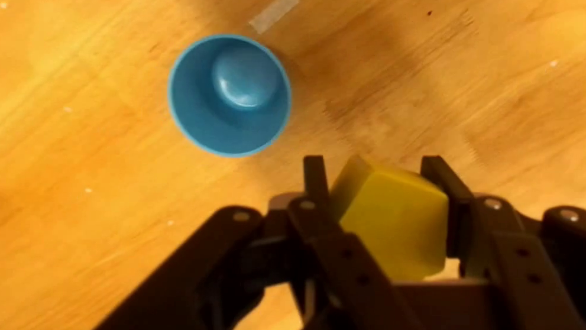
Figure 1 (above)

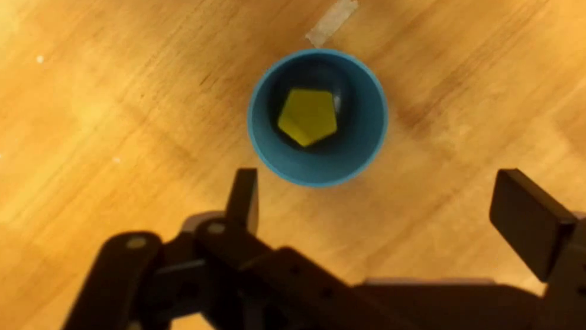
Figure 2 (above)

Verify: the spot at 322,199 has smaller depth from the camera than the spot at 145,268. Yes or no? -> No.
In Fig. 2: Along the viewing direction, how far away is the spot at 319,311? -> 7.9 cm.
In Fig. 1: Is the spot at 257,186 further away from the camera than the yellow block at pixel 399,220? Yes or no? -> Yes.
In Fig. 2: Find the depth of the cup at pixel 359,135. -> 27.1 cm.
